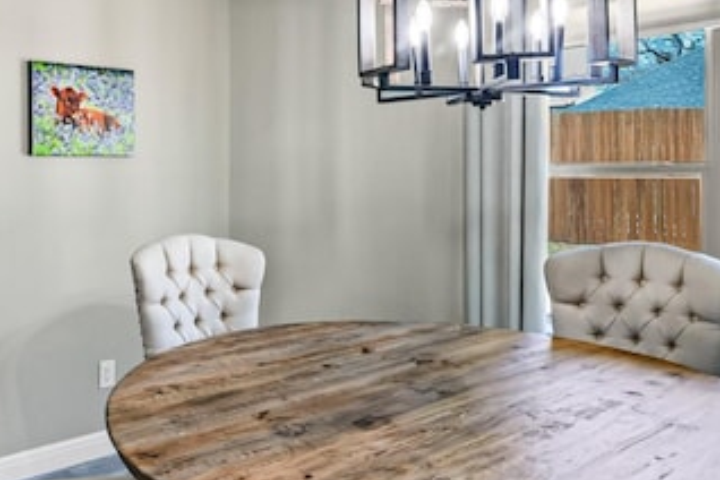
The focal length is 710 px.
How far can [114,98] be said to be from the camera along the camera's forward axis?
3.18m

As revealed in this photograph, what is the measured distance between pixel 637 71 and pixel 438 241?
116 centimetres

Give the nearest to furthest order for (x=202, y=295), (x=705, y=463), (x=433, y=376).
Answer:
(x=705, y=463), (x=433, y=376), (x=202, y=295)

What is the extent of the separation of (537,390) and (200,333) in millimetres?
1247

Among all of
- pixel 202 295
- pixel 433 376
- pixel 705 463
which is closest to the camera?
pixel 705 463

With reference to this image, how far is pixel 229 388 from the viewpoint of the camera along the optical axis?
173cm

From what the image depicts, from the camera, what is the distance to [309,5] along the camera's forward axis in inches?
144

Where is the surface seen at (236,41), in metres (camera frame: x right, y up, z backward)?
(-0.67, 1.06, -3.68)

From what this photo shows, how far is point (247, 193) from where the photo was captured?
12.3 ft

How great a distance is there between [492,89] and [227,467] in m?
1.15

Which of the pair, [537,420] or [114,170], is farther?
[114,170]

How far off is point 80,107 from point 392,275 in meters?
1.75

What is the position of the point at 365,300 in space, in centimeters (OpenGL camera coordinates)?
(1, -30, -375)

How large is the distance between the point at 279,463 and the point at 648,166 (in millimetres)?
2493

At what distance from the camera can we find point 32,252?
2.94 metres

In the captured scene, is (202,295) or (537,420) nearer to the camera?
(537,420)

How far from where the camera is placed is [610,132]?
3394 millimetres

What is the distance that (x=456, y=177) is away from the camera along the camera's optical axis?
3.63 metres

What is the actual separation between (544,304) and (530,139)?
76 cm

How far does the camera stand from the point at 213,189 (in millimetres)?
3694

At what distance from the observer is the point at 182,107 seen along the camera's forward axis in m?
3.51

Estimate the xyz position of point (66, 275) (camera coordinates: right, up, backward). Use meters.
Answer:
(-1.34, -0.16, -3.08)

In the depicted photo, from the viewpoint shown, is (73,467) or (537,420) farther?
(73,467)
